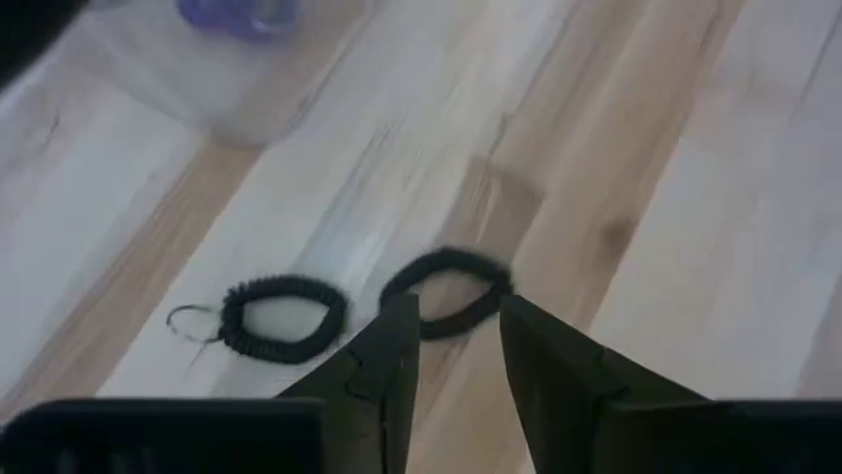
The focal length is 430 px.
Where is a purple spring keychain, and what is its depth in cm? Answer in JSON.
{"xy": [258, 20], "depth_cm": 22.5}
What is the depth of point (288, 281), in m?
0.201
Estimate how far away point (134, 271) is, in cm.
20.5
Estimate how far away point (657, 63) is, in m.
0.222
